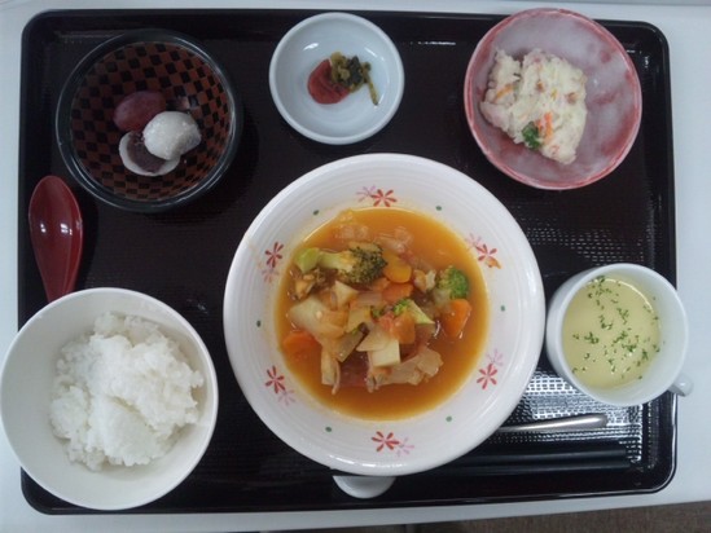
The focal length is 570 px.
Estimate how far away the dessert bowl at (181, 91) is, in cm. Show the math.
Edges: (54, 121), (243, 120)
True size ≈ 12.5 cm
Apparent size = √((243 - 54)² + (121 - 120)²) = 189 px
Depth = focal length × true size / apparent size = 570 × 12.5 / 189 = 37.7 cm
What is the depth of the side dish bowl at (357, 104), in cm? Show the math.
Edges: (268, 76), (404, 76)
True size ≈ 9.5 cm
Apparent size = 404 - 268 = 136 px
Depth = focal length × true size / apparent size = 570 × 9.5 / 136 = 39.8 cm
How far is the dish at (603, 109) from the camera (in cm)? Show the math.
Edges: (552, 9), (552, 190)
True size ≈ 12.6 cm
Apparent size = 190 - 9 = 181 px
Depth = focal length × true size / apparent size = 570 × 12.6 / 181 = 39.7 cm
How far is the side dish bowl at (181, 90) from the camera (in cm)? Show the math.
Edges: (55, 120), (243, 121)
True size ≈ 12.4 cm
Apparent size = √((243 - 55)² + (121 - 120)²) = 188 px
Depth = focal length × true size / apparent size = 570 × 12.4 / 188 = 37.6 cm
